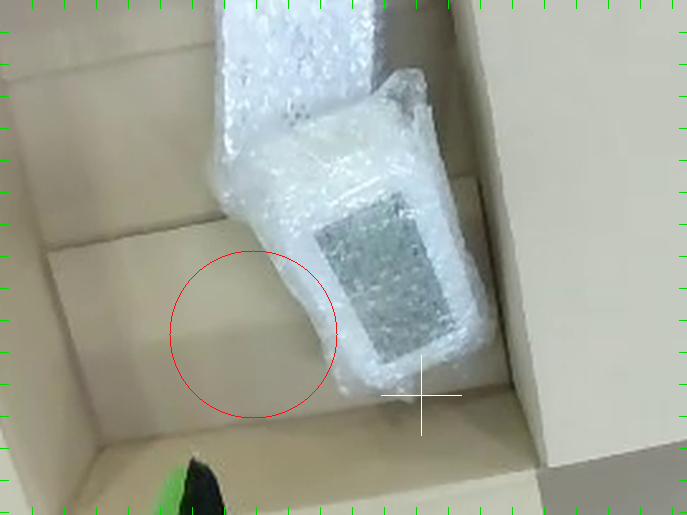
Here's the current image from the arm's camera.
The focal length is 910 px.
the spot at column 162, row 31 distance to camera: 472 mm.
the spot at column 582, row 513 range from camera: 554 mm.
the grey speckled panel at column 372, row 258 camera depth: 402 mm.
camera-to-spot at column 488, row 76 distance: 367 mm.
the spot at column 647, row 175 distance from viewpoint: 373 mm.
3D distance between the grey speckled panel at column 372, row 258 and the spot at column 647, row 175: 126 mm.
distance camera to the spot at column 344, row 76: 426 mm.
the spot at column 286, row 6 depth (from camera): 417 mm.
